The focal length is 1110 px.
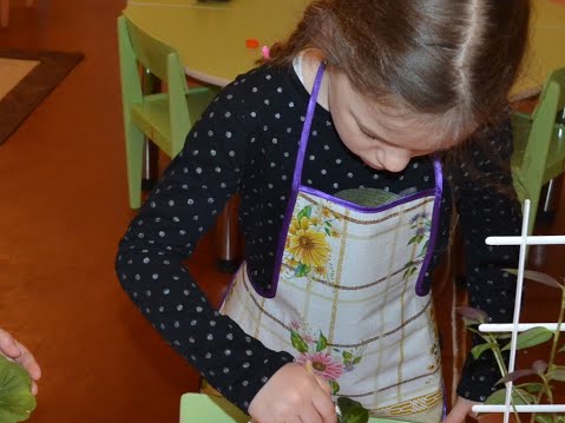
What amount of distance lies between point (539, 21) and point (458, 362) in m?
1.20

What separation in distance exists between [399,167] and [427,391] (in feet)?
1.77

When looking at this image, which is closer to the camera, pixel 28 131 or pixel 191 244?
pixel 191 244

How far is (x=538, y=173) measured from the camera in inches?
112

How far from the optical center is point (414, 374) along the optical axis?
1.66m

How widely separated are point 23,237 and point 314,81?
2.17 m

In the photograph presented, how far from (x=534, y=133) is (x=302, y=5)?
83 centimetres

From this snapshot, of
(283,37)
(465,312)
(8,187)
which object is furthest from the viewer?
(8,187)

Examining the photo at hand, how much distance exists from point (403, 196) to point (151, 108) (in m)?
1.94

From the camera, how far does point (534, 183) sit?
2.87m

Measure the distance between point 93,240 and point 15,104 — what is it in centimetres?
125

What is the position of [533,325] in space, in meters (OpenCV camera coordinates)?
(0.23, 0.10, 1.05)

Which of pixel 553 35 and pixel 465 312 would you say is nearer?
pixel 465 312

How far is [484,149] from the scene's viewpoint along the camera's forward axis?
1.51 m

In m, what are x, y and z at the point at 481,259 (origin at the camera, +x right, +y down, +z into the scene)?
(0.27, 0.07, 1.55)

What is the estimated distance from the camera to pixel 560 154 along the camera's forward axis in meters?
3.22

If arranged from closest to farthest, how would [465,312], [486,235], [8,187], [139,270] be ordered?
[465,312]
[139,270]
[486,235]
[8,187]

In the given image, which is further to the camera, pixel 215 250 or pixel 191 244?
pixel 215 250

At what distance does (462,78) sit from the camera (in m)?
1.21

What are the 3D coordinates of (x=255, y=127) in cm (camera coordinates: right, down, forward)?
(-4, -11, 141)

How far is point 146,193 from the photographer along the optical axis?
3.72m

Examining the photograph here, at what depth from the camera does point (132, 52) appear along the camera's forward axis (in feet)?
10.8

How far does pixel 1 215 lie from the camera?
354 centimetres
